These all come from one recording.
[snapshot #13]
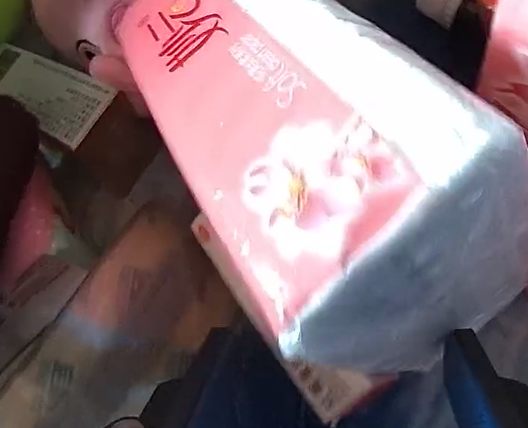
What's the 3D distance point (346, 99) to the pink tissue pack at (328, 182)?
1.4 cm.
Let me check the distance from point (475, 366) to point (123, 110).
14.5 cm.
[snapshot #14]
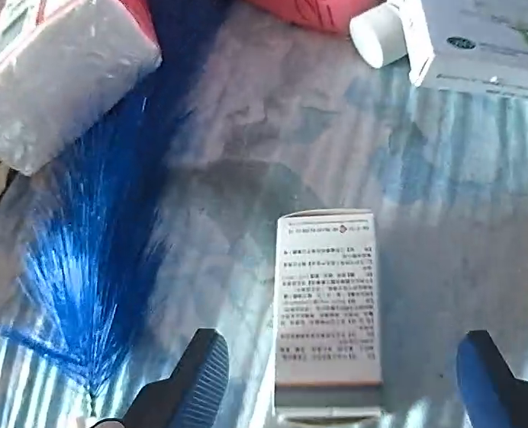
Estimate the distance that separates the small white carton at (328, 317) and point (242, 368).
4.6 cm.
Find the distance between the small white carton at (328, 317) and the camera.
12.3 cm.
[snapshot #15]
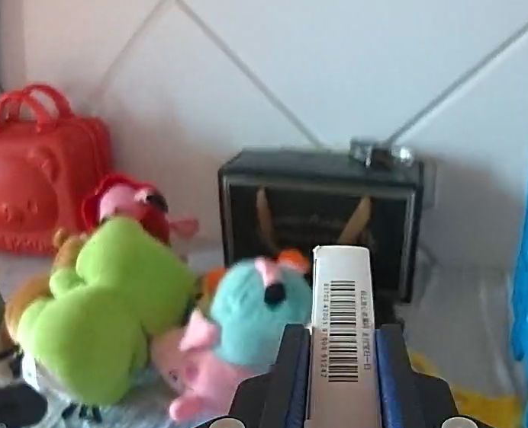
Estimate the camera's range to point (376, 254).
59.0 cm.
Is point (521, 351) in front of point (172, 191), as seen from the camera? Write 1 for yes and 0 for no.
1
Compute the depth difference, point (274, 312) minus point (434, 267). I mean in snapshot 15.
-27.7 cm.
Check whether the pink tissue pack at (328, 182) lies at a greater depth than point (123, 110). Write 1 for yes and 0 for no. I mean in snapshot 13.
0
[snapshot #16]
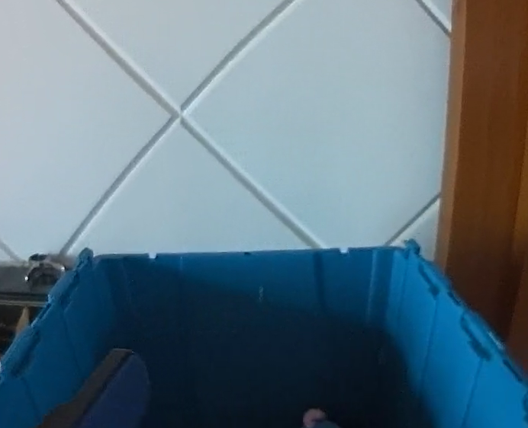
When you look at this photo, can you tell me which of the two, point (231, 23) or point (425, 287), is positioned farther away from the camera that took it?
Point (231, 23).
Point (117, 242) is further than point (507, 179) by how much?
14.1 cm.
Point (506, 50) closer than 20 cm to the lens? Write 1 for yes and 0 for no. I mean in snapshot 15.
0
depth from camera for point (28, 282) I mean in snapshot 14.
19.4 cm.
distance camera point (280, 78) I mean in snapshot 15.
68.3 cm.
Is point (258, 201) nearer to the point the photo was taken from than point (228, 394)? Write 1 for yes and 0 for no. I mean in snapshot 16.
0
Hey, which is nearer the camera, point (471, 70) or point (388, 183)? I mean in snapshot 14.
Point (471, 70).
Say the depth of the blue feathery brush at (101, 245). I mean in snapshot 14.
15.7 cm.
